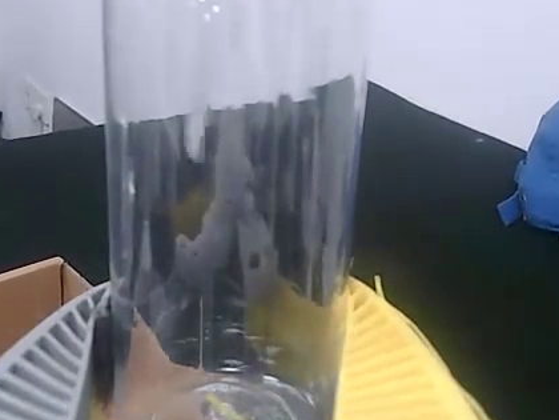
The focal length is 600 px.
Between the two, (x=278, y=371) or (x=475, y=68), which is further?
(x=475, y=68)

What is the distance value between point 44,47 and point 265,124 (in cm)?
144.8

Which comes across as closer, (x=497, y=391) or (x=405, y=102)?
(x=497, y=391)

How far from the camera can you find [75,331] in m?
0.105

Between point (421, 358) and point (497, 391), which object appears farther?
point (497, 391)

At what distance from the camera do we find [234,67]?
92 mm

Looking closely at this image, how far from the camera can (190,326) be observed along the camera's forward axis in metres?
0.102

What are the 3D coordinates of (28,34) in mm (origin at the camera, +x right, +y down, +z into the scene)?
(-612, -430, 1420)

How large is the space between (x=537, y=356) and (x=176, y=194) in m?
0.351

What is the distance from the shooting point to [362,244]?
47.2 centimetres

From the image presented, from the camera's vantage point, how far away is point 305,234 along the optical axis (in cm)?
10.3

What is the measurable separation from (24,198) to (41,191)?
1.7cm

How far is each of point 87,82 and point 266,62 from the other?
128.0cm

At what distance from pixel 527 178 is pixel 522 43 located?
17.4cm

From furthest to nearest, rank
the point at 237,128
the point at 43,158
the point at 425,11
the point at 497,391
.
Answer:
the point at 425,11, the point at 43,158, the point at 497,391, the point at 237,128

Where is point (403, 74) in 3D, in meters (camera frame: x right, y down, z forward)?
(0.146, -0.161, 0.737)

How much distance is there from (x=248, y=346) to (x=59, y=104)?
4.667 feet

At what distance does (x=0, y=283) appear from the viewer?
0.878 feet

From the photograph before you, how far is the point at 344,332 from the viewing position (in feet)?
0.362

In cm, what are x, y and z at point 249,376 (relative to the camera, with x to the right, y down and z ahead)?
(-0.5, 2.8, 10.4)

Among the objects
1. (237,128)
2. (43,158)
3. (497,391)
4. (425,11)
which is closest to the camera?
(237,128)

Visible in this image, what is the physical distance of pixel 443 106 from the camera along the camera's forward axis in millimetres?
714

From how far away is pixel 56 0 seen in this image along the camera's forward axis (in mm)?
1284
